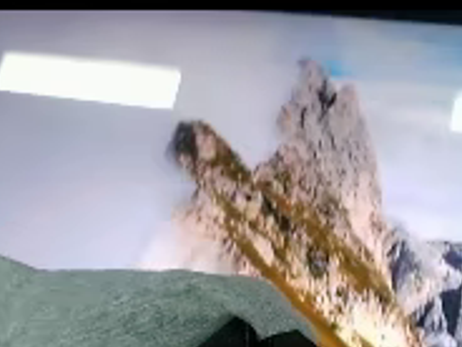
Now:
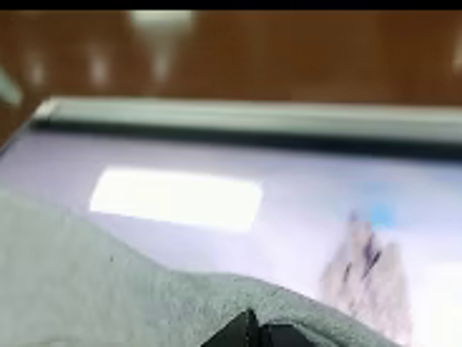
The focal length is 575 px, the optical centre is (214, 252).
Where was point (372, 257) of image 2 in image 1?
[328, 100]
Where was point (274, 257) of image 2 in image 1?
[230, 102]
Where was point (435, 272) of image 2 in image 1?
[389, 113]
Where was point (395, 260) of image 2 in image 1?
[352, 103]
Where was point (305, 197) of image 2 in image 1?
[258, 40]
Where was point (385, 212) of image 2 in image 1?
[340, 55]
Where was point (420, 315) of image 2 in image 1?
[374, 154]
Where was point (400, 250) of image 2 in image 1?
[355, 92]
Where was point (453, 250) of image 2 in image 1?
[406, 91]
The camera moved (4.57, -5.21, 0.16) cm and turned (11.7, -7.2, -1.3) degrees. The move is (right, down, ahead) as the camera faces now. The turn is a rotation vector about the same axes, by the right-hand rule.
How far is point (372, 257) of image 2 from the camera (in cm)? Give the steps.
Match in image 1: (328, 100)
Lens distortion: small
Without the rotation = (328, 100) rotated by (-11.7, 7.2, 1.3) degrees = (403, 221)
Shift in y = 221 - 257 = -36 px
Pixels from centre = 221 - 252 = -31 px
Depth = (focal length * move down - pixels from centre * move ahead) / shift = (575 * (-5.21) - (-31) * 0.16) / (-36) = (-2995.75 - (-4.96)) / (-36) = -2990.79 / (-36) = 83.1 cm
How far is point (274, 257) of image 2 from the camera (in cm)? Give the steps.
Match in image 1: (230, 102)
Lens distortion: small
Without the rotation = (230, 102) rotated by (-11.7, 7.2, 1.3) degrees = (304, 223)
Shift in y = 223 - 257 = -34 px
Pixels from centre = 223 - 252 = -29 px
Depth = (focal length * move down - pixels from centre * move ahead) / shift = (575 * (-5.21) - (-29) * 0.16) / (-34) = (-2995.75 - (-4.64)) / (-34) = -2991.11 / (-34) = 88.0 cm
